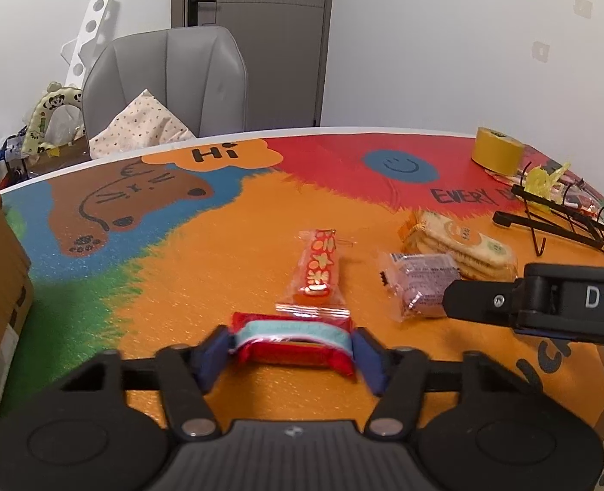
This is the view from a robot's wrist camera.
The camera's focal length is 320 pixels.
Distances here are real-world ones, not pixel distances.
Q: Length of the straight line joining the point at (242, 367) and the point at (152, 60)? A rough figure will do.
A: The distance is about 90 cm.
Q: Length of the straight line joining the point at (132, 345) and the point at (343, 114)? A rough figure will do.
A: The distance is about 169 cm.
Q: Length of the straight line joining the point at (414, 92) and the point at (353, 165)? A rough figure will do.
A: The distance is about 95 cm.
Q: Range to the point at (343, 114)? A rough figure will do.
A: 163 cm.
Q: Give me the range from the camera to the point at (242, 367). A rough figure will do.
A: 15 cm, roughly.
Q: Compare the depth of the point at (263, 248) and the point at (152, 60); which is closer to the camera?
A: The point at (263, 248).
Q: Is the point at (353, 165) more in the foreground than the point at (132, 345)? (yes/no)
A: No.
